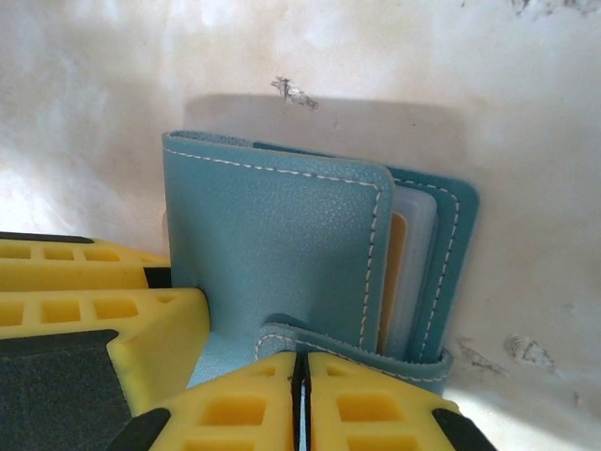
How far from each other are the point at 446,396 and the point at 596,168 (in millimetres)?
64

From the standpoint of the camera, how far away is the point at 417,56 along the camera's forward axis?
0.076 meters

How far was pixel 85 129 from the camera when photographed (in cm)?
13.9

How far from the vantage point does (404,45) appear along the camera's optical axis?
0.077 m

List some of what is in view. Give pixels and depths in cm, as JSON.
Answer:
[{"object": "tan card", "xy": [394, 272], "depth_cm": 8.0}, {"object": "snap strap", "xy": [329, 343], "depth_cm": 8.7}]

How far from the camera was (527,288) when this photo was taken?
0.079 metres

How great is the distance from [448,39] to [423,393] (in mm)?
69

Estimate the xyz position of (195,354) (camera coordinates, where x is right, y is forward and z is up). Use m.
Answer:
(-0.030, 0.105, -0.036)

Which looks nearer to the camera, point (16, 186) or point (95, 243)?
point (95, 243)

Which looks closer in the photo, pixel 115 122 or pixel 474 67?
pixel 474 67

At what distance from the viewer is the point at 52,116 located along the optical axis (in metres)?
0.148

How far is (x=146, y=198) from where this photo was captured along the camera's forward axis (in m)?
0.133

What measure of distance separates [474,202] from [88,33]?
132 mm

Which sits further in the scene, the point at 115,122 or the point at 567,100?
the point at 115,122

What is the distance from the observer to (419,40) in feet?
0.247

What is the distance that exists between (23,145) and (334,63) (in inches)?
6.10

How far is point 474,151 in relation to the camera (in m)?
0.076

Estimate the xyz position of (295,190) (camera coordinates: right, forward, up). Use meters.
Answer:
(-0.001, 0.080, 0.009)
